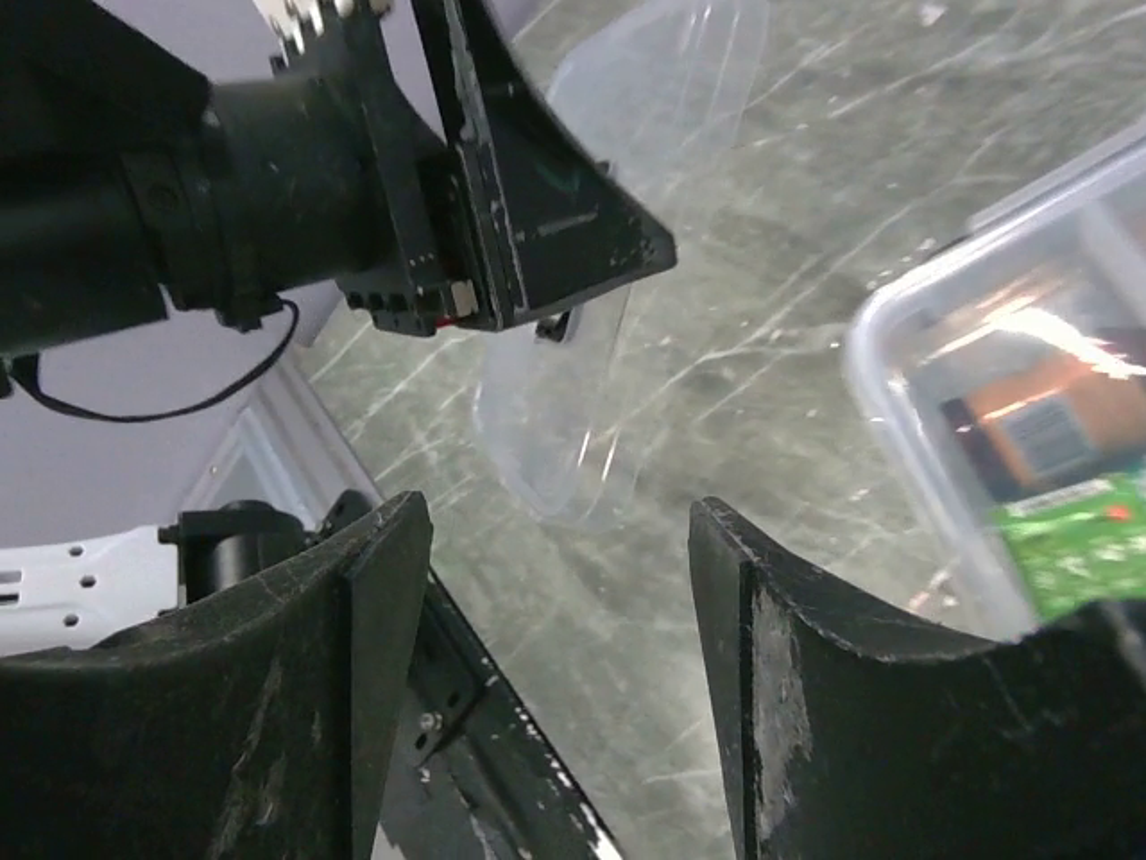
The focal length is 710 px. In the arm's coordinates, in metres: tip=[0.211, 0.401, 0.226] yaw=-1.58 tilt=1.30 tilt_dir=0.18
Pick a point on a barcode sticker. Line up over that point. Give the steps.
Barcode sticker: at (1051, 443)
Going straight down, the gripper lands at: (857, 600)
Gap right in the picture ~ 0.086 m
Gap up in the picture ~ 0.045 m
Picture right, in the arm's axes = (cos(yaw), sin(yaw)) = (cos(-1.58), sin(-1.58)) = (-0.009, -1.000)
Picture up, in the arm's axes = (-sin(yaw), cos(yaw)) = (1.000, -0.009)
Move = gap right * picture right + gap up * picture up = 0.086 * (-0.009, -1.000) + 0.045 * (1.000, -0.009) = (0.044, -0.086) m
Target = tip + move = (0.211, 0.401) + (0.044, -0.086) = (0.255, 0.315) m
Distance to move = sqrt(0.044**2 + (-0.086)**2) = 0.097 m
Lined up before moving (within 0.02 m)? 0.097 >= 0.02, so no
